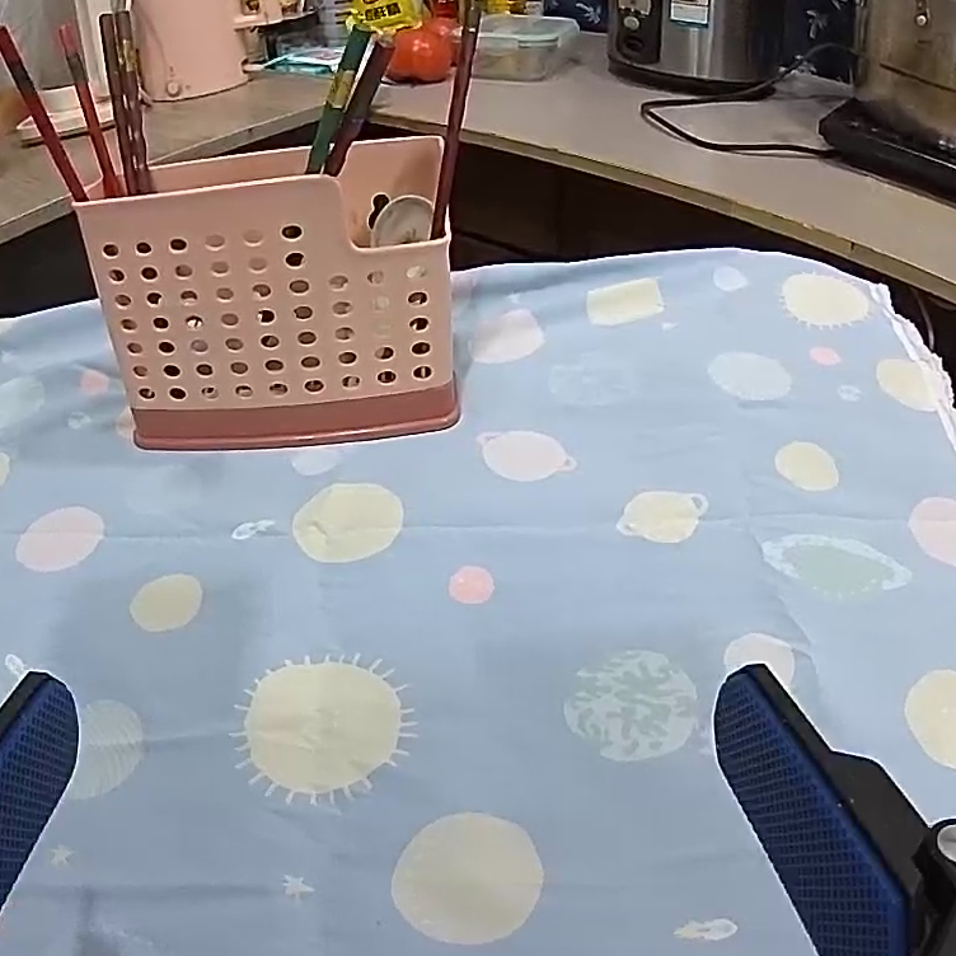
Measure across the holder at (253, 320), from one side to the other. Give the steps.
Real span ≈ 16.0 cm
Opposite edges: (256, 153), (286, 446)
Span in the image = √((286 − 256)² + (446 − 153)²) = 295 px
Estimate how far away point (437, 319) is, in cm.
39.6
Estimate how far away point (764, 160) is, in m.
0.69
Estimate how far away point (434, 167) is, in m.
0.39
